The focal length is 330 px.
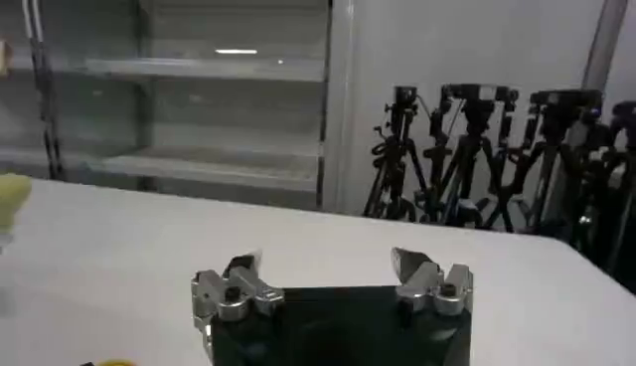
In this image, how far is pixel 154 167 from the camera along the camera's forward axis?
3.950 feet

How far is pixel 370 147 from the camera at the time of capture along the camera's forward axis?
1.575 m

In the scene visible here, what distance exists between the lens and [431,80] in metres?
1.491

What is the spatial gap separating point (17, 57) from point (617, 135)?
2.294 metres

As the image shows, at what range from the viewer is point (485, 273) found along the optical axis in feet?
1.483

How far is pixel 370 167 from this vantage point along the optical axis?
1.592 metres

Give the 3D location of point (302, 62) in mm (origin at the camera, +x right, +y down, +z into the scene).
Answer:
(-83, -543, 1406)

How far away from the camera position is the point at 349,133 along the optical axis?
157.2cm

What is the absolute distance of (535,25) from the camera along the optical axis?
1.388m

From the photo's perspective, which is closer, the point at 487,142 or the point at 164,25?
the point at 487,142

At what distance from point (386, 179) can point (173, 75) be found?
819 mm

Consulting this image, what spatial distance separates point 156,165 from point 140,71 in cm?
33.5

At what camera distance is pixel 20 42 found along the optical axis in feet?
4.191

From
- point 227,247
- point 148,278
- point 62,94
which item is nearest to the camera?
point 148,278

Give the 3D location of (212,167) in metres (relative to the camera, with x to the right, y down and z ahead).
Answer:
(-0.408, -0.081, 1.222)

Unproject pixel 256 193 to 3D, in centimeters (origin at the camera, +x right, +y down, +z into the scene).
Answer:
(-29.8, 1.9, 151.1)

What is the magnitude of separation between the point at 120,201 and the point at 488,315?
2.172 feet

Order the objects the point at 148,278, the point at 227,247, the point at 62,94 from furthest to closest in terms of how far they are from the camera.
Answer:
the point at 62,94
the point at 227,247
the point at 148,278

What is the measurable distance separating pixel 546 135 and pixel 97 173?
1.694 m

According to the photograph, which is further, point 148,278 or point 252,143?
point 252,143

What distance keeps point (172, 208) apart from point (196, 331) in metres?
0.370

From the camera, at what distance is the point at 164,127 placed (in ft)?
5.085

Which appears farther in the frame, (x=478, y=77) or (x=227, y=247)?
(x=478, y=77)
